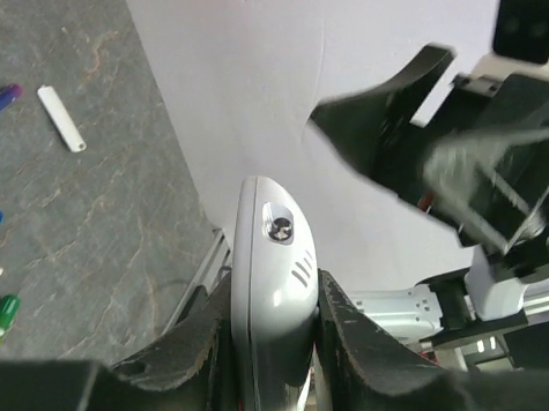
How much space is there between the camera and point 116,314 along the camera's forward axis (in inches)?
16.16

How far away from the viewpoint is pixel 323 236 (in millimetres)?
819

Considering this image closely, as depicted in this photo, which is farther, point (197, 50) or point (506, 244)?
point (197, 50)

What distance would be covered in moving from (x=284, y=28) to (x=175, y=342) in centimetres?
69.5

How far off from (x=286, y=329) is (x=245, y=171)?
2.285 feet

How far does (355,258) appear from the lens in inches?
32.64

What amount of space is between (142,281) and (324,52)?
458mm

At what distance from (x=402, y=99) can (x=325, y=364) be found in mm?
217

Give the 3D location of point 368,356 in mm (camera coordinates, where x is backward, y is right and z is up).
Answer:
(-81, 17, -28)

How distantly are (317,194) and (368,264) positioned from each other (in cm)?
16.7

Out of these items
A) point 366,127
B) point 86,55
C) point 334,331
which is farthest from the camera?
point 86,55

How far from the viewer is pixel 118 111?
544 mm

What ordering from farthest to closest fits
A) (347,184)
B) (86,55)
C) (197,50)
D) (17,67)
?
(347,184), (197,50), (86,55), (17,67)

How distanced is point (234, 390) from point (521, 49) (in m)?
0.280

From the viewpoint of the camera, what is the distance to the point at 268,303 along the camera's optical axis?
9.1 cm

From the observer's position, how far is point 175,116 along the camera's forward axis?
754 mm

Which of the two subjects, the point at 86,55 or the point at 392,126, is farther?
the point at 86,55

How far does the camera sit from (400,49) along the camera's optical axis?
712mm

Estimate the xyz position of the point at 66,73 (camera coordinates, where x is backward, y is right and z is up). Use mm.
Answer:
(-451, -203, 129)

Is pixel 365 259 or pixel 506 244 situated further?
pixel 365 259

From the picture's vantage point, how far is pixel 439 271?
0.826 meters

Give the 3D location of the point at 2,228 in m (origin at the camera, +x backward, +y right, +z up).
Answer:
(-0.308, -0.184, -0.015)

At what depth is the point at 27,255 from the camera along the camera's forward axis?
32.3cm
